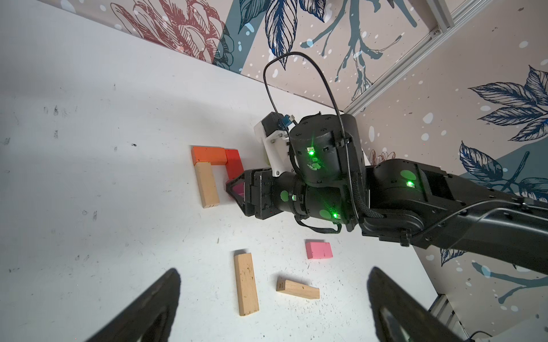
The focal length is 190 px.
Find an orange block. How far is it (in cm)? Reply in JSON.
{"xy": [212, 154], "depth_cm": 35.7}
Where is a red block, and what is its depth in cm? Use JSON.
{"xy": [235, 169], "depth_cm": 37.1}
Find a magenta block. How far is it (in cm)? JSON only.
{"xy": [318, 250], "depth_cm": 39.5}
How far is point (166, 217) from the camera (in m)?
0.28
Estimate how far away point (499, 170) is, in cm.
53.1
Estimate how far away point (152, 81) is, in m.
0.38
